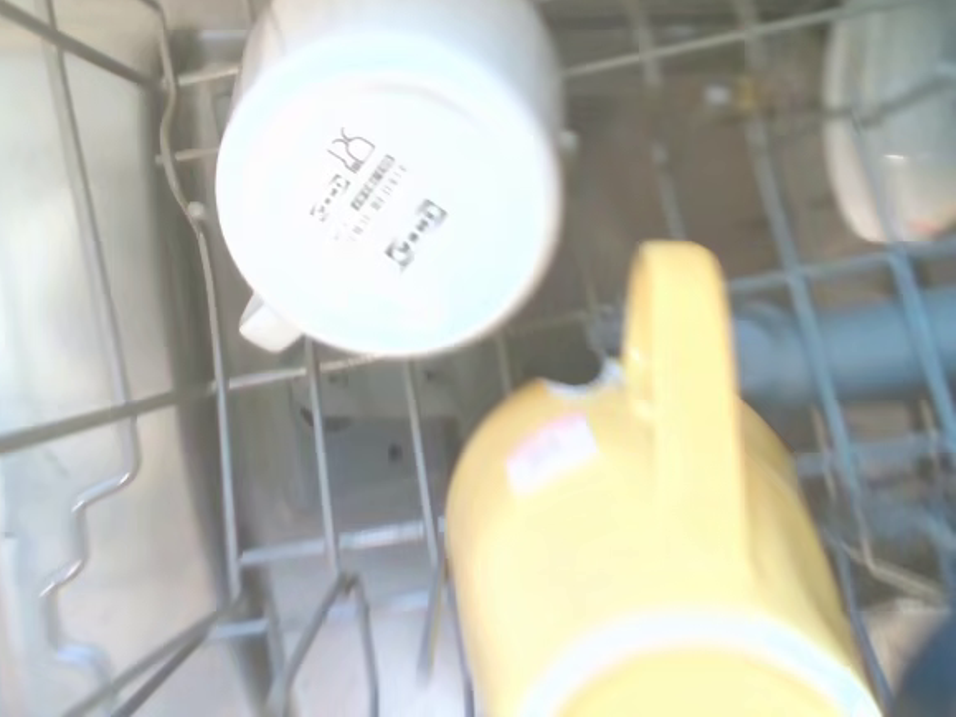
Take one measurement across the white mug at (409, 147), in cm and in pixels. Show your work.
Real span ≈ 8.1 cm
Edge pixels: (220, 145), (559, 150)
Span in pixels = √((559 - 220)² + (150 - 145)²) = 339 px
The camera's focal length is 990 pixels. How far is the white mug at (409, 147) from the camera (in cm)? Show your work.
Depth = focal length · real span / span in pixels = 990 · 8.1 / 339 = 23.7 cm
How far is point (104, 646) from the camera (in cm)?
42.3
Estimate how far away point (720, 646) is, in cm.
18.7
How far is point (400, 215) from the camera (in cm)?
24.5
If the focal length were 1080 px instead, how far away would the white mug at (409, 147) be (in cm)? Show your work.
Depth = focal length · real span / span in pixels = 1080 · 8.1 / 339 = 25.8 cm
